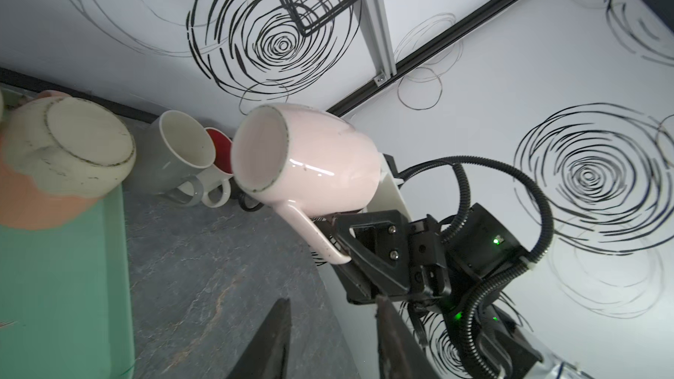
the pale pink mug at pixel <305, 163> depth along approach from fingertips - 0.069 meters
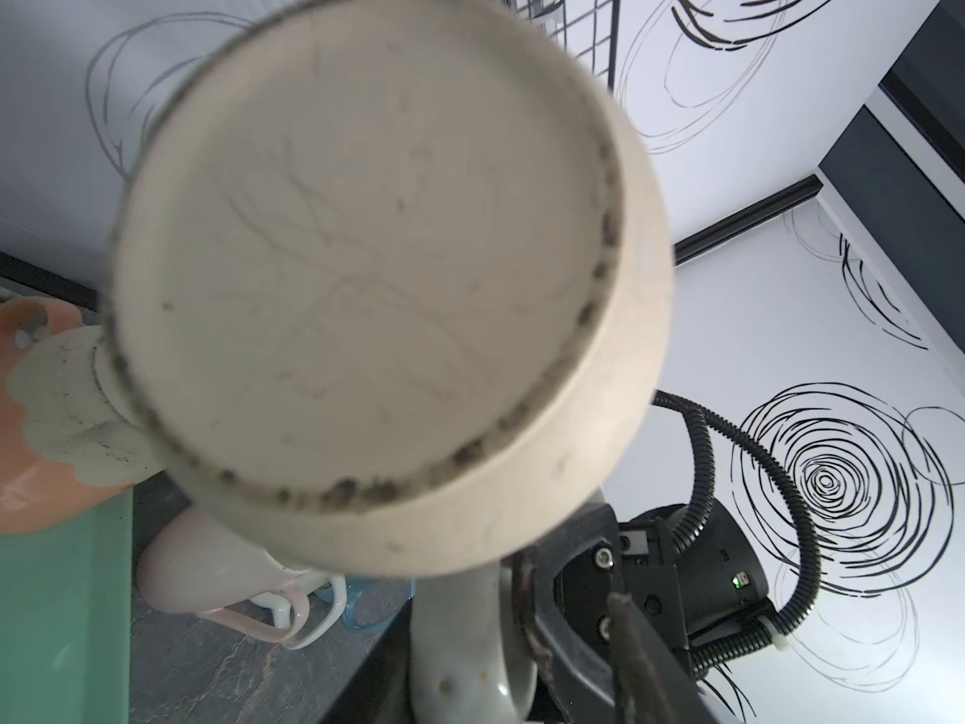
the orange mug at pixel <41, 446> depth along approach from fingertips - 0.106 meters
